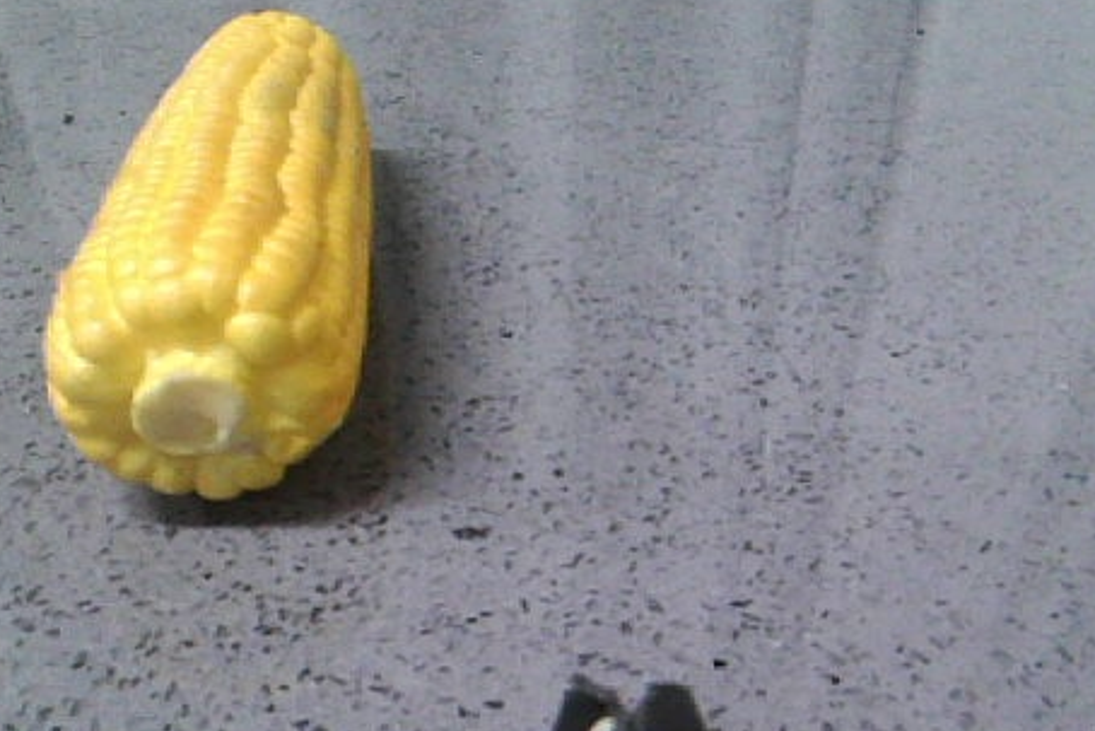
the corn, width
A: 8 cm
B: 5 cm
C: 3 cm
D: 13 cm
B
